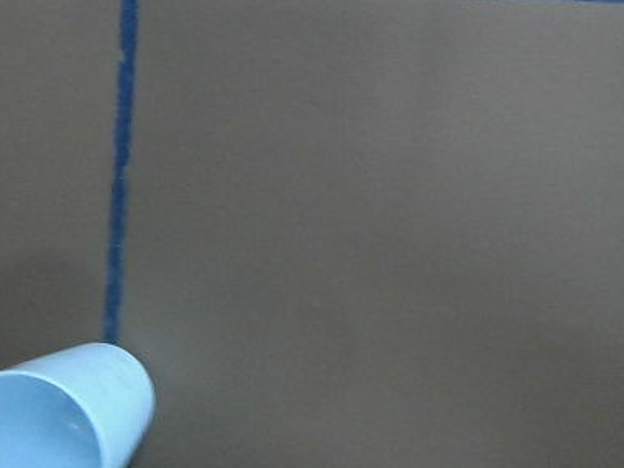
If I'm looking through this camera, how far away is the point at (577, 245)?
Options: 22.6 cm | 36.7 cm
36.7 cm
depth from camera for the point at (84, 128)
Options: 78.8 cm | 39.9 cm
39.9 cm
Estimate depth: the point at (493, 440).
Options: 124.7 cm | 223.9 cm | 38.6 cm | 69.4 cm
38.6 cm
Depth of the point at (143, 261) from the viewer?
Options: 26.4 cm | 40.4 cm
40.4 cm
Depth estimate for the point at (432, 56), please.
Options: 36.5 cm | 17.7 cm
36.5 cm
